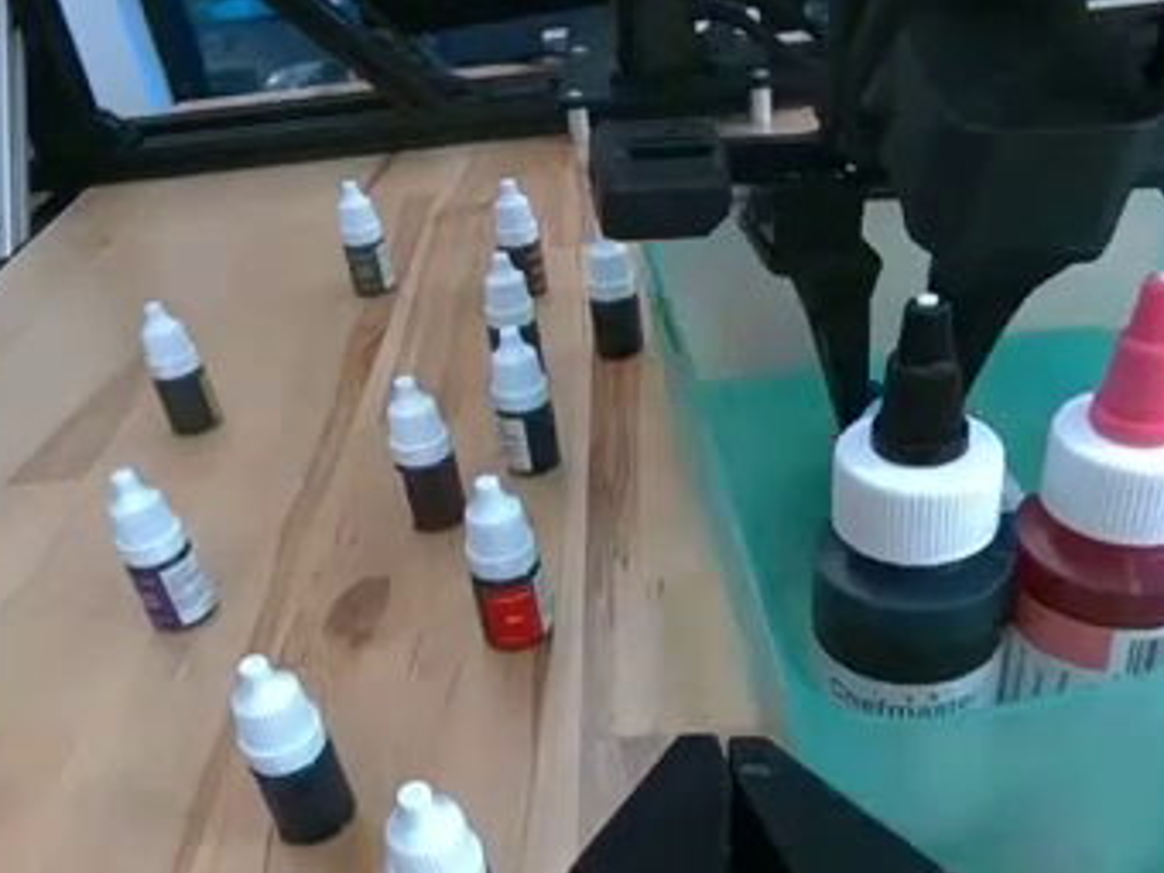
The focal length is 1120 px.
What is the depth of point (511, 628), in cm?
29.3
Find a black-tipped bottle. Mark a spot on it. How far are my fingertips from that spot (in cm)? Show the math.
Where the fingertips would meet: at (735, 783), depth ≈ 10.9 cm
Black-tipped bottle: at (919, 539), depth ≈ 18.7 cm
Forward = object depth − fingertip depth = 18.7 − 10.9 = 7.8 cm
Right of the fingertips ≈ 3.8 cm
Down from the fingertips ≈ -2.8 cm
Distance = √(forward² + right² + down²) = √(7.8² + 3.8² + (-2.8)²) = 9.1 cm
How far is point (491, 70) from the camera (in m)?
0.709
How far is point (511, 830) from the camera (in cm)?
25.1
